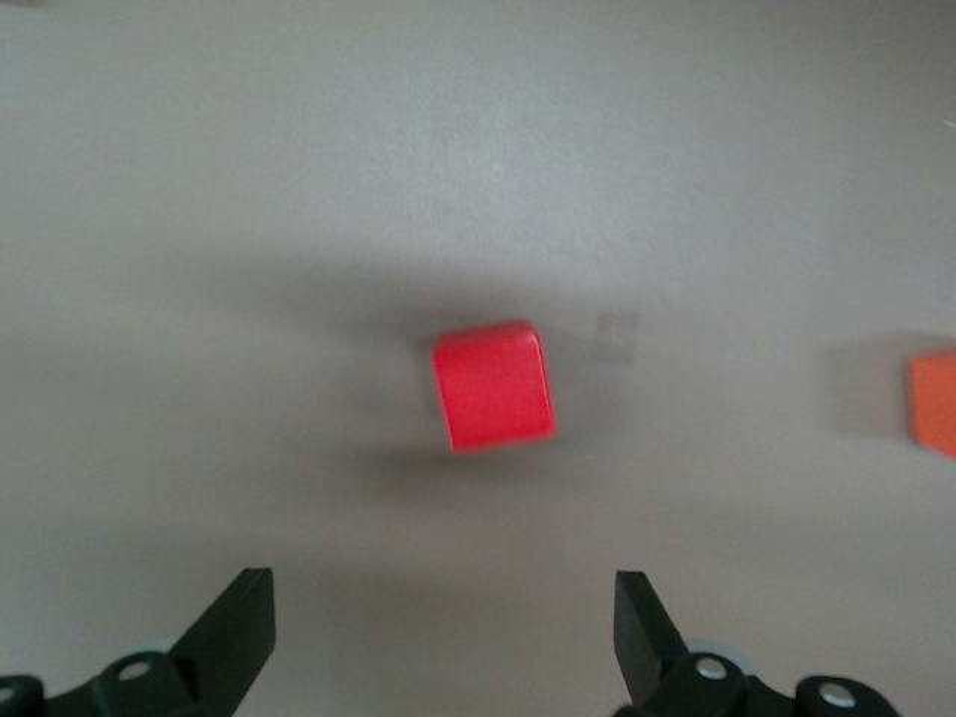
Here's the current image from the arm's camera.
What lateral and vertical jog brings the TCP onto the line toward the orange cube (cm)?
Answer: 24.3 right, 4.6 up
What lateral and vertical jog brings the TCP onto the line toward the red block @ x=489, y=366 (cm)?
Answer: 1.3 right, 5.2 up
Distance from the jaw tips to the orange cube along the approach axis (cm)? Just the number.
Answer: 13.9
Quick one: depth of the red block @ x=489, y=366 (cm)? Just the number.
Answer: 26.8
